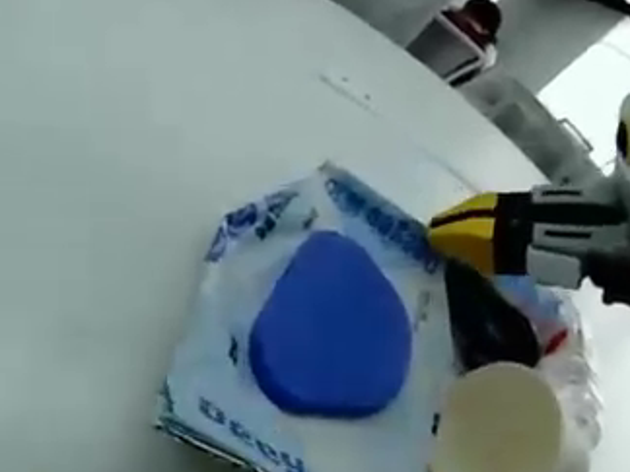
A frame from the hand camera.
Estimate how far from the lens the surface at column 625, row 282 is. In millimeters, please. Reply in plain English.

I'd estimate 169 mm.

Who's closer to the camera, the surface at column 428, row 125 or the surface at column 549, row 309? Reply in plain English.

That's the surface at column 549, row 309.

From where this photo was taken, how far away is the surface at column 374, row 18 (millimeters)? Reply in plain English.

About 1022 mm from the camera.

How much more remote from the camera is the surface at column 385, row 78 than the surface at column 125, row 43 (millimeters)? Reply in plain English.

The surface at column 385, row 78 is farther by 307 mm.

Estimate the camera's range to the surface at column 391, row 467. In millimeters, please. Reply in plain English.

Estimated at 149 mm.

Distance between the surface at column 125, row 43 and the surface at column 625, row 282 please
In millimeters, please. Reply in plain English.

It's about 359 mm.

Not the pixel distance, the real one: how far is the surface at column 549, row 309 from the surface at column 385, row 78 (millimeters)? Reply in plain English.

Looks like 416 mm.

